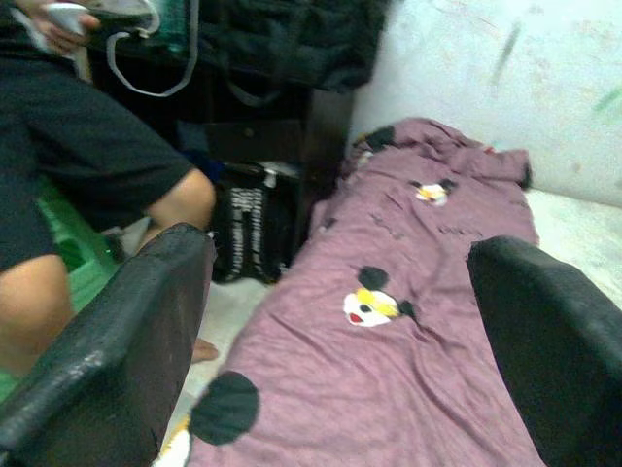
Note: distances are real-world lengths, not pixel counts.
point-to-point distance pixel (52, 205)–pixel (285, 337): 22.2 inches.
estimated 3D distance, pixel (536, 60) to pixel (592, 211): 16.9 inches.
pixel (285, 337) depth: 22.0 inches.
Euclidean pixel (283, 303)–pixel (147, 195): 13.9 inches.
depth reading for pixel (283, 303): 24.4 inches.
camera depth of pixel (133, 173): 28.8 inches.
pixel (592, 211) distance from viewpoint: 41.9 inches.
